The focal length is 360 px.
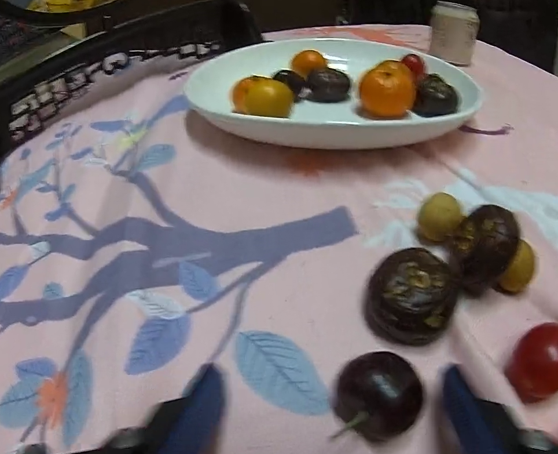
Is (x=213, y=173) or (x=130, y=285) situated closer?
(x=130, y=285)

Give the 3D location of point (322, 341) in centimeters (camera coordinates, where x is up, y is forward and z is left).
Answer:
(-4.5, 13.6, -1.7)

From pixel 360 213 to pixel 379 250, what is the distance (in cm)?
2.9

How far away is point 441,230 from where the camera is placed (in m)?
0.162

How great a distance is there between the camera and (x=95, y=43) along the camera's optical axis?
349mm

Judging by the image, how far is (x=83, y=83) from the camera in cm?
37.0

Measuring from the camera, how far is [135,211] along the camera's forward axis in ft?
0.682

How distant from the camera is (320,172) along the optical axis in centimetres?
22.5

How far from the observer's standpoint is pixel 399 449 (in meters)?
0.099

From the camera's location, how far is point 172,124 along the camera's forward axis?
11.50 inches

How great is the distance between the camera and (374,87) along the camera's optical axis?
252 millimetres

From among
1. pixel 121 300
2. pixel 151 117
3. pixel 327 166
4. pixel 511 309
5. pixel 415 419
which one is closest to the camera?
pixel 415 419

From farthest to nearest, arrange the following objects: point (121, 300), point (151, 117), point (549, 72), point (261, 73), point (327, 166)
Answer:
point (549, 72) → point (261, 73) → point (151, 117) → point (327, 166) → point (121, 300)

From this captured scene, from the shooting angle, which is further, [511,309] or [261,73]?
[261,73]

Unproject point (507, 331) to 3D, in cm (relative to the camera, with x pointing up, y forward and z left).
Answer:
(-4.4, 12.8, -10.0)

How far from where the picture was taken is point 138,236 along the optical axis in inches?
7.51

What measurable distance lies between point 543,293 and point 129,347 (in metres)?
0.198

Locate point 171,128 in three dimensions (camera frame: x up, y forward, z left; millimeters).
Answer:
(85, 287, 93)

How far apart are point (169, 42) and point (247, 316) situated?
414mm

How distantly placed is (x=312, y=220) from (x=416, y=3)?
2544mm

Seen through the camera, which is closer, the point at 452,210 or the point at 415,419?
the point at 415,419

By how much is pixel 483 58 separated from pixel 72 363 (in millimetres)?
612

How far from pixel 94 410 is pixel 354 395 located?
4.18 inches
